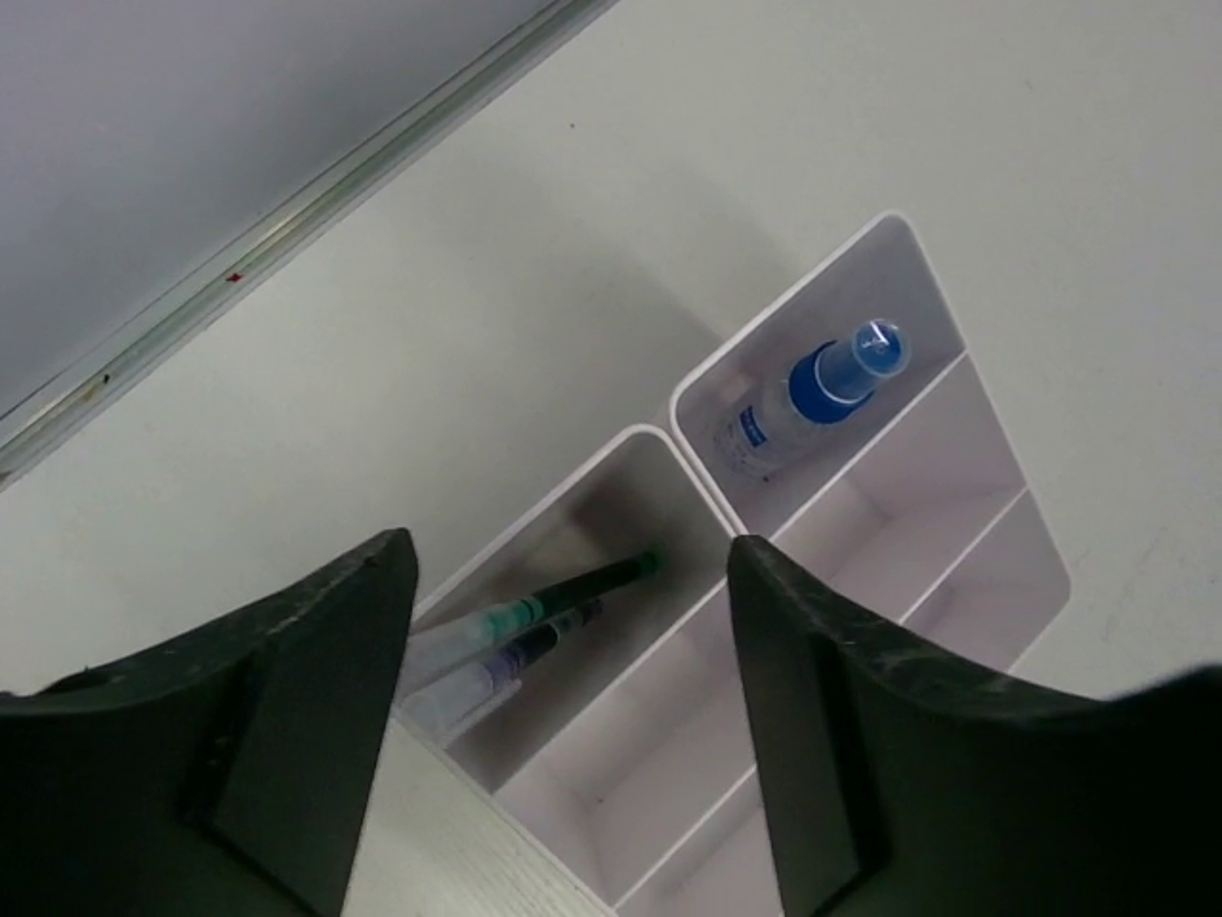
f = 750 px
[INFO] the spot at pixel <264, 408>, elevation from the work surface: 0.000 m.
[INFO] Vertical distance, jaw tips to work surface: 0.173 m.
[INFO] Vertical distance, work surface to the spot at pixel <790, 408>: 0.093 m.
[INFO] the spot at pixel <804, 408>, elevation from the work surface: 0.099 m.
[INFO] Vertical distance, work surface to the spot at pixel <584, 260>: 0.000 m.
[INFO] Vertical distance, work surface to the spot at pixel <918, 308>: 0.114 m.
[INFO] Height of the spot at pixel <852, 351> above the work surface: 0.134 m.
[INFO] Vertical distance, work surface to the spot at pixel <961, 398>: 0.097 m.
